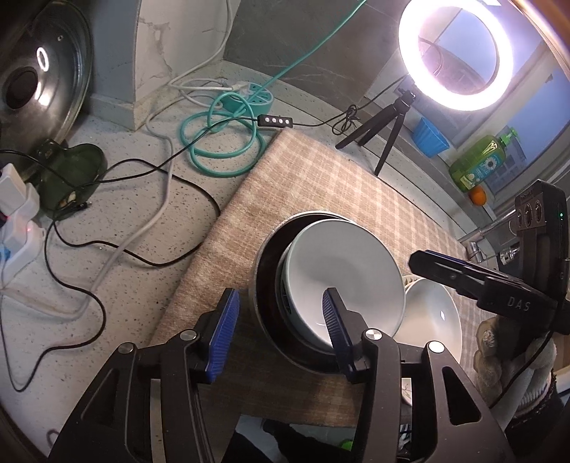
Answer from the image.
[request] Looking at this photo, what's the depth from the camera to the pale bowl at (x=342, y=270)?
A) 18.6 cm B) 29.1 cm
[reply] A
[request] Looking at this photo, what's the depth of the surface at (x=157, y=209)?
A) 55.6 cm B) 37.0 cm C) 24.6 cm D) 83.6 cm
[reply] C
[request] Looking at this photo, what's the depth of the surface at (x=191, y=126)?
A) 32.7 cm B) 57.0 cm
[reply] A
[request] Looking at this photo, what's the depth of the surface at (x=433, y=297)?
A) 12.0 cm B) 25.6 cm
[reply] B
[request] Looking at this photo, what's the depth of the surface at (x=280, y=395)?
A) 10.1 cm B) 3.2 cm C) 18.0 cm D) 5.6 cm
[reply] C
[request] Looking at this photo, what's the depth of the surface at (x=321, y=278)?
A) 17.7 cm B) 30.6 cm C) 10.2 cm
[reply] A
